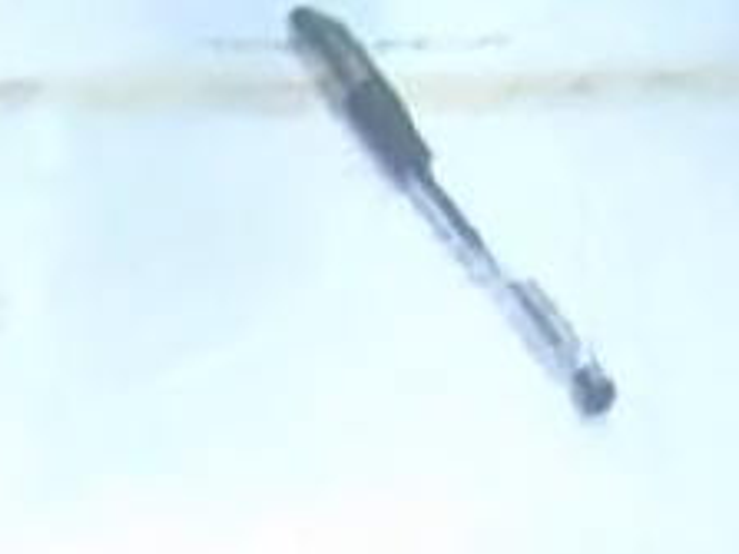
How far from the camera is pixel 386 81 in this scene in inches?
21.73

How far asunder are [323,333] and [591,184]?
0.250 feet

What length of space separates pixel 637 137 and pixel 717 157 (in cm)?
2.0

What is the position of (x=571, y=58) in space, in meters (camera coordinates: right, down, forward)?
(0.051, -0.055, 0.555)

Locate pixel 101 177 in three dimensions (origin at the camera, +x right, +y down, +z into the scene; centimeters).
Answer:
(-6.4, -2.4, 53.4)

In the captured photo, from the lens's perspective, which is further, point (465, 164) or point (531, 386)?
point (465, 164)

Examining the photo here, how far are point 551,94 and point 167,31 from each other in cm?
10.0

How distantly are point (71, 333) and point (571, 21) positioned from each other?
154 mm

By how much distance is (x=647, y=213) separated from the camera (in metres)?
0.521

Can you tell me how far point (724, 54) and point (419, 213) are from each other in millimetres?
91

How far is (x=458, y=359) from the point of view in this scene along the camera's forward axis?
1.619 ft

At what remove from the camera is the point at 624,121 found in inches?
21.22

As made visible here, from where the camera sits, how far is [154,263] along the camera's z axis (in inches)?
20.38

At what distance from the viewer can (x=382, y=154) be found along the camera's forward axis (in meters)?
0.537

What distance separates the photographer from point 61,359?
19.60 inches

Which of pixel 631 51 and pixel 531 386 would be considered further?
pixel 631 51

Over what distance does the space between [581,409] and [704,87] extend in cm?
10.2

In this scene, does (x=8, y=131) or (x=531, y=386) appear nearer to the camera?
(x=531, y=386)

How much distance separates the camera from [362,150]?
0.538 metres

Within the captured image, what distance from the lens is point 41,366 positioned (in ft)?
1.629

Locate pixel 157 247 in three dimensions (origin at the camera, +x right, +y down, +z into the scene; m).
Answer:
(-0.049, -0.007, 0.521)
